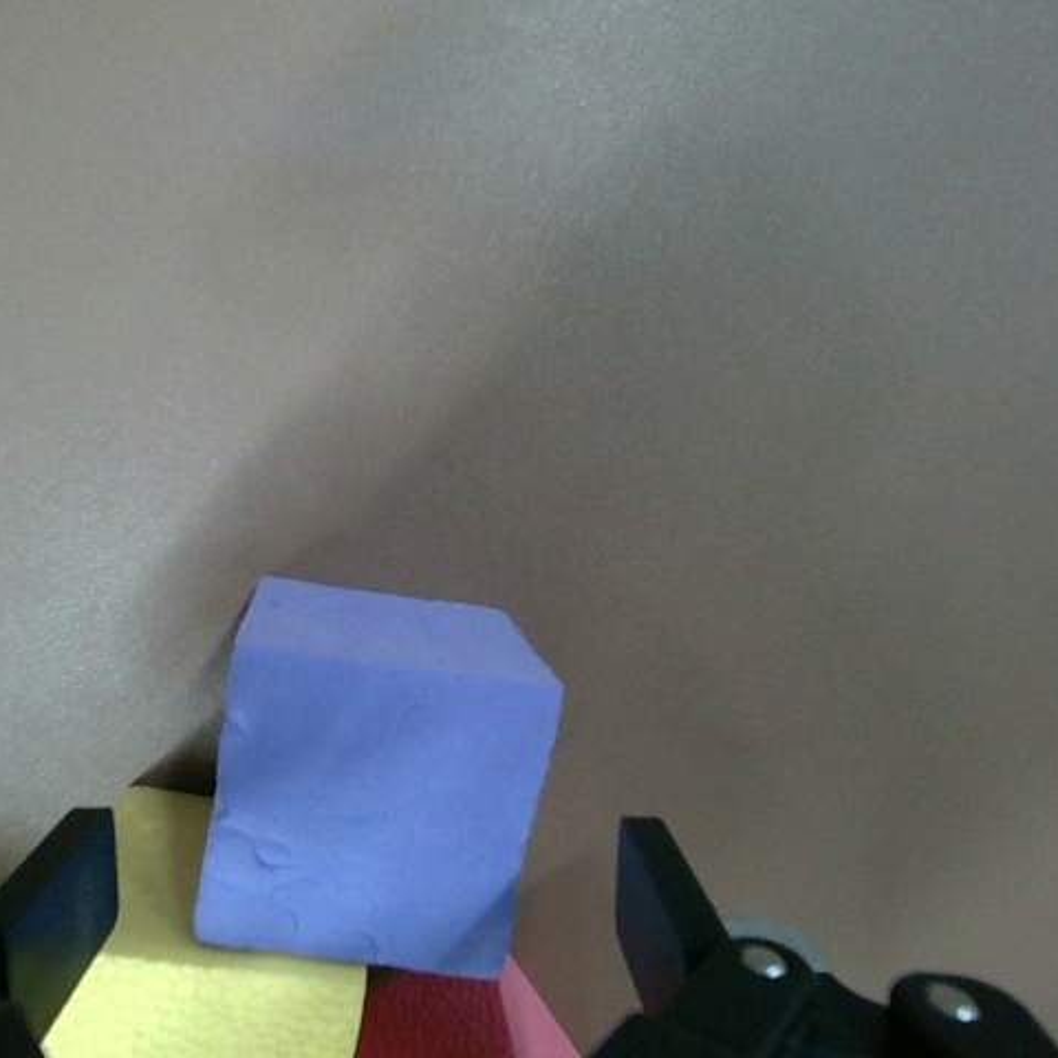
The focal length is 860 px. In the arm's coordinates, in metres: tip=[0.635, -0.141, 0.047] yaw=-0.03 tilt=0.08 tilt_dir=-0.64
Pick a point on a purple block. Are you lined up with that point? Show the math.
Purple block: pixel (369, 776)
Spot straight below the gripper: (367, 861)
Gap right in the picture ≈ 0.000 m
Gap up in the picture ≈ 0.019 m
Picture right, in the arm's axes = (cos(yaw), sin(yaw)) = (cos(-0.03), sin(-0.03)) = (1.000, -0.030)
Picture up, in the arm's axes = (-sin(yaw), cos(yaw)) = (0.030, 1.000)
Move = gap right × picture right + gap up × picture up = 0.000 × (1.000, -0.030) + 0.019 × (0.030, 1.000) = (0.001, 0.019) m
New position = tip + move = (0.635, -0.141) + (0.001, 0.019) = (0.636, -0.122) m
Length of the move = √(0.001² + 0.019²) = 0.019 m
Lined up (within 0.02 m)? 0.019 < 0.02, so yes
